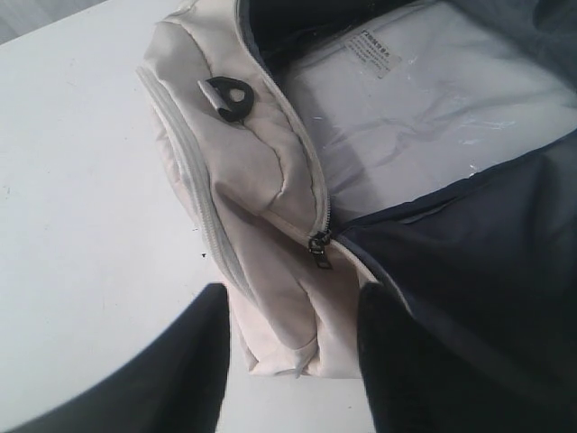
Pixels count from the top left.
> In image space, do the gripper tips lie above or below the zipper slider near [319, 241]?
In the 2D image, the gripper tips are below the zipper slider near [319, 241].
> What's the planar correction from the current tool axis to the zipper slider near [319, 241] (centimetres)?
It's 2 centimetres right and 5 centimetres down in the gripper's frame.
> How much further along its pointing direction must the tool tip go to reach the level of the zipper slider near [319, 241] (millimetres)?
149 millimetres in the pointing direction.
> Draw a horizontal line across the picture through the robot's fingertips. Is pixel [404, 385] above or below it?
In the picture, pixel [404, 385] is below the robot's fingertips.
